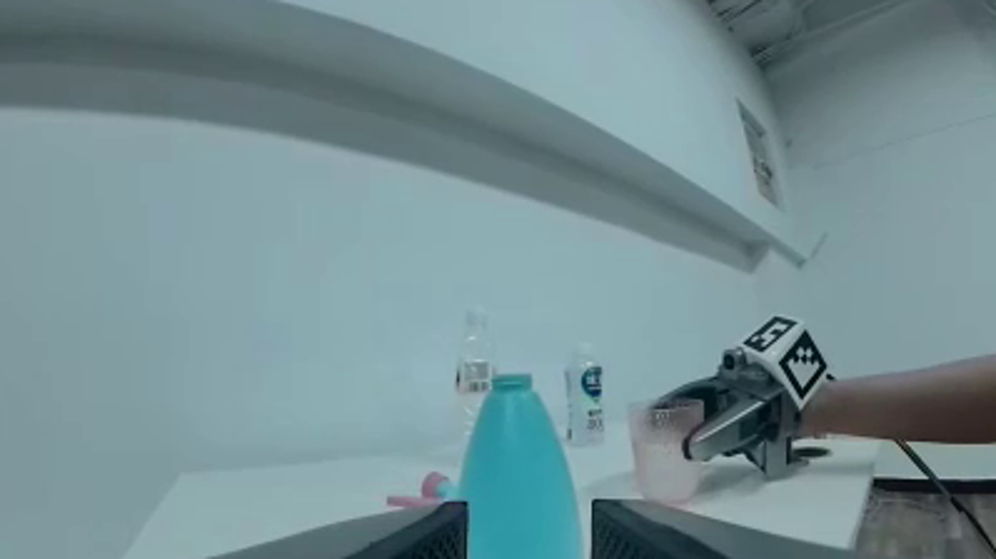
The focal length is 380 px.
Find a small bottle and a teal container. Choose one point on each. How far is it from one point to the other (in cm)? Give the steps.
Small bottle: pixel (585, 378), depth: about 62.0 cm
Teal container: pixel (522, 545), depth: about 18.8 cm
Gap in the image plane: about 9.7 cm
Depth gap = 62.0 - 18.8 = 43.2 cm
Straight-line distance = sqrt(gap in the image plane^2 + depth gap^2) = sqrt(9.7^2 + 43.2^2) = 44.3 cm
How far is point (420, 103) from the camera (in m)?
0.718
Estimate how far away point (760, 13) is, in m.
1.828
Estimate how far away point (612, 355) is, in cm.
101.2
